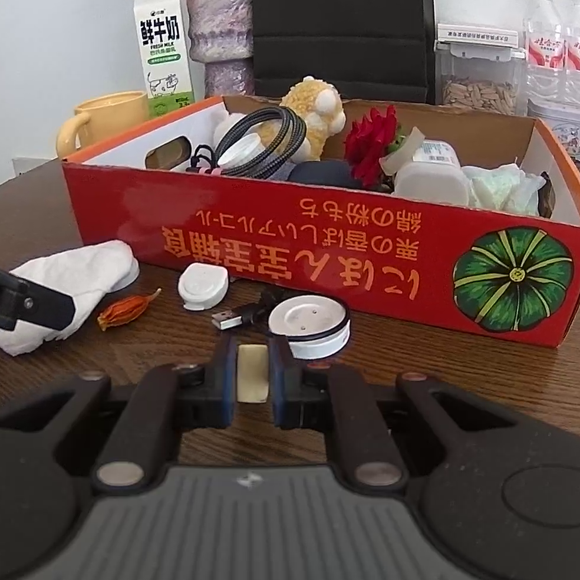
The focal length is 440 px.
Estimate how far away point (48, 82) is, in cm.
103.3
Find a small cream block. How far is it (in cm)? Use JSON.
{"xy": [251, 357], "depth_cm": 11.6}
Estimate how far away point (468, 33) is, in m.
0.412
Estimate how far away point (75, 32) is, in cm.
91.1
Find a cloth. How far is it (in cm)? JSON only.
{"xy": [88, 272], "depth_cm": 24.7}
